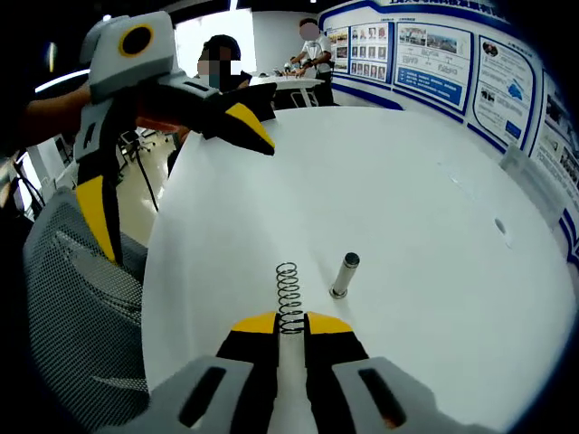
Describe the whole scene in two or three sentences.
Black and yellow gripper fingers hold a coiled metal spring over a white table, with a small metal pin standing nearby. Another gripper with yellow-tipped jaws is at the upper left, beside a mesh-backed chair. In the background there are people near another table and a wall covered with blue and white display panels.
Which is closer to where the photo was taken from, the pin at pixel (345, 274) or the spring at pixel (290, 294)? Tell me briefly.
The pin is the nearer one.
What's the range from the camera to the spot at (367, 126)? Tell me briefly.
About 489 mm.
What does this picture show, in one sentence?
It shows a wide-angle view of two yellow-tipped grippers at a white table, one of them at a coiled spring beside a metal pin.
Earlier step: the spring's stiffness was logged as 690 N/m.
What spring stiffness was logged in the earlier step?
690 N/m
